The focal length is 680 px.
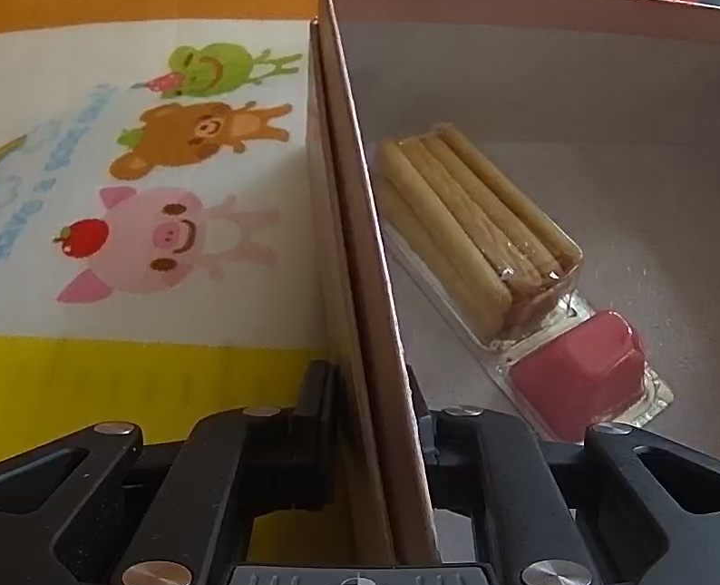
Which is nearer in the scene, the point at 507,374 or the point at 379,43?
the point at 507,374

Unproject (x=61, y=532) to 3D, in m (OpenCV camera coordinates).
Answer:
(-0.033, 0.028, 0.068)

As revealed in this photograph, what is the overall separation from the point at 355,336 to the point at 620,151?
17.4cm

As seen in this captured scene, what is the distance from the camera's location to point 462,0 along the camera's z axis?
19.9 cm

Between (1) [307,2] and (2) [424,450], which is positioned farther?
(1) [307,2]

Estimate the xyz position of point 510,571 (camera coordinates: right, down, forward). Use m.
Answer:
(0.015, 0.029, 0.065)

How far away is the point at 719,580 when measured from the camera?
0.190 feet

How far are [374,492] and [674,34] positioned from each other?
19.9cm

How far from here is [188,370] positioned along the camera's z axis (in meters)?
0.179

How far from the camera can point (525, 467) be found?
85mm

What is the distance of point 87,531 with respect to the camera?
0.244ft

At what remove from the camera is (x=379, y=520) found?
4.06 inches

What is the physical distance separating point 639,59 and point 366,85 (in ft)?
0.332

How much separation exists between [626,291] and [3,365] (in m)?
0.191

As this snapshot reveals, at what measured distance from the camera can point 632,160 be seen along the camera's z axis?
24.6 centimetres

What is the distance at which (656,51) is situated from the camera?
0.719 feet

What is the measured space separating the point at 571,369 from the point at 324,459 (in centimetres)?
9.0

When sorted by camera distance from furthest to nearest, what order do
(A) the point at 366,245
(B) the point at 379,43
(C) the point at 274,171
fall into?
(C) the point at 274,171, (B) the point at 379,43, (A) the point at 366,245

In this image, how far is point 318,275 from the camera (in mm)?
193

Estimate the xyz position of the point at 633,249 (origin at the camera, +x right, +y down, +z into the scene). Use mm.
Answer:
(93, -13, 217)

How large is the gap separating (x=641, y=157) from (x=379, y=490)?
0.649ft

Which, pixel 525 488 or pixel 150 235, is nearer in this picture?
pixel 525 488

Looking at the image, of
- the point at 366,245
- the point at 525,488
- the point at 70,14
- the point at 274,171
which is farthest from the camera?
the point at 70,14
